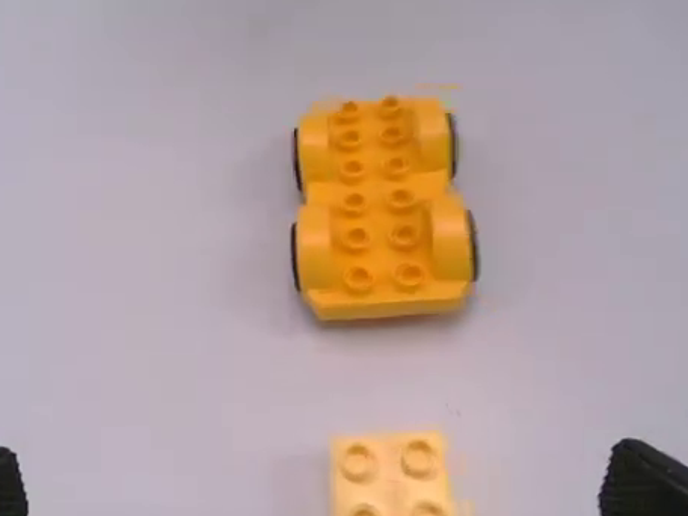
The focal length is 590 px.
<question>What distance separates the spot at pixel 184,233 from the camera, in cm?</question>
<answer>24 cm</answer>
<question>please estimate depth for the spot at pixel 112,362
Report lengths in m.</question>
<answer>0.21 m</answer>
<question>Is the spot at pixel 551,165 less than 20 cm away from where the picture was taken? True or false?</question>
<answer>false</answer>
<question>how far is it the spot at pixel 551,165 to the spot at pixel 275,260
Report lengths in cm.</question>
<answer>12 cm</answer>
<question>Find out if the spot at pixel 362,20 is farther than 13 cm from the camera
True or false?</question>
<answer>true</answer>
